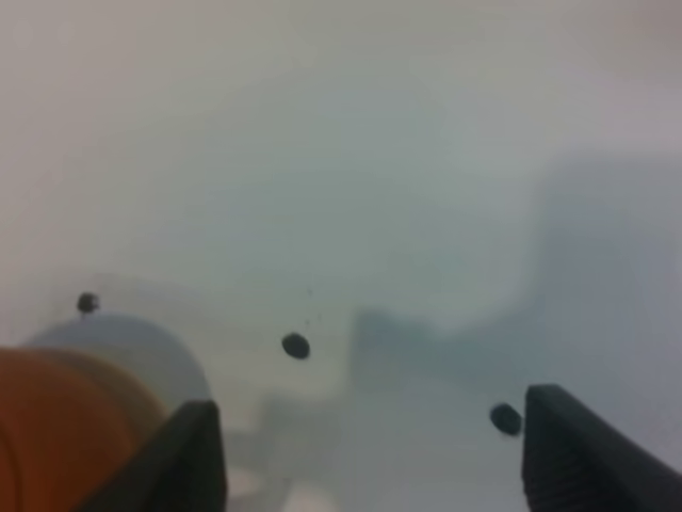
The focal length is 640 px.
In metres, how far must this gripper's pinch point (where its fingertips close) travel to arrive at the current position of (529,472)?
0.031

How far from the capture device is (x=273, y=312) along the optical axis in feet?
0.736

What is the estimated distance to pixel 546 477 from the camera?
10.7cm

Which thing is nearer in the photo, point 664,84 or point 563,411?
point 563,411

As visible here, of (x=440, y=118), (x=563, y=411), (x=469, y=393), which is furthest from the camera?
(x=440, y=118)

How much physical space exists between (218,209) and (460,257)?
9.2 centimetres

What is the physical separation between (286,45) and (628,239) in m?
0.156

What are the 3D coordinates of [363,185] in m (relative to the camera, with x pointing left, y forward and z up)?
(-0.010, 0.243, 0.029)

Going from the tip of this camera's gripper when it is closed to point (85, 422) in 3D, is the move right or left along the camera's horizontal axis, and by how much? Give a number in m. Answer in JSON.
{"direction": "left", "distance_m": 0.077}

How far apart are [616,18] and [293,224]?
0.161 metres

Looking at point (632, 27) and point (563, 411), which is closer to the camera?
point (563, 411)

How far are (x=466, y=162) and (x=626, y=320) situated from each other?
8.0 cm

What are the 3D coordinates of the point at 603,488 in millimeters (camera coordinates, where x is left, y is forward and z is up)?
(-35, 86, -30)

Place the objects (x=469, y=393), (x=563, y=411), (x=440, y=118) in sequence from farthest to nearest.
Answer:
(x=440, y=118) > (x=469, y=393) > (x=563, y=411)

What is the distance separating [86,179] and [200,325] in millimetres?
79

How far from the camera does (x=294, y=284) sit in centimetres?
22.8

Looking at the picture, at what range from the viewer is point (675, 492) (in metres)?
0.080

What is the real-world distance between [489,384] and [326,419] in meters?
0.054

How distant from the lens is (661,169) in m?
0.241

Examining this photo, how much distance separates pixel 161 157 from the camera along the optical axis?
254 millimetres

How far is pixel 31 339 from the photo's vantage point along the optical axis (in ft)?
0.739

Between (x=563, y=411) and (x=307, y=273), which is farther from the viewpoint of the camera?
(x=307, y=273)

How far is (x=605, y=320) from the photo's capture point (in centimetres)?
21.9

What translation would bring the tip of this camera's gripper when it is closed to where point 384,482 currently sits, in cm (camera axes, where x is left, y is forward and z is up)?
(-0.9, 8.0, -3.8)

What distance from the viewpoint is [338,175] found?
0.806ft

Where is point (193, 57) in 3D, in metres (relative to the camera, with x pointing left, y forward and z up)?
(0.061, 0.272, 0.086)

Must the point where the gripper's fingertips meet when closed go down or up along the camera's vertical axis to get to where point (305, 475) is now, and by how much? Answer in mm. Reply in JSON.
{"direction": "down", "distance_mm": 36}
